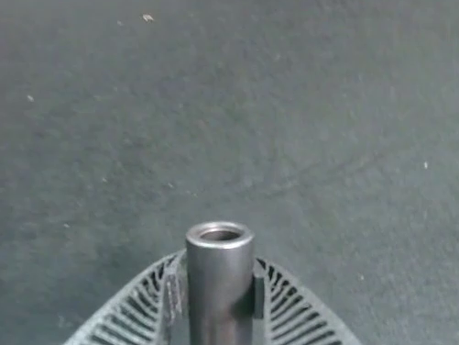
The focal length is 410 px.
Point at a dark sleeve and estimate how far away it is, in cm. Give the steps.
Position in the image: (218, 256)
Edge pixels: (188, 292), (254, 289)
Size in pixels = √((254 - 188)² + (292 - 289)²) = 66 px
Actual size ≈ 1.9 cm
Distance = focal length · actual size / size in pixels = 410 · 1.9 / 66 = 11.8 cm
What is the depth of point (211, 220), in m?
0.20
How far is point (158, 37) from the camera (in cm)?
25.9
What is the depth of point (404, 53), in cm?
26.0
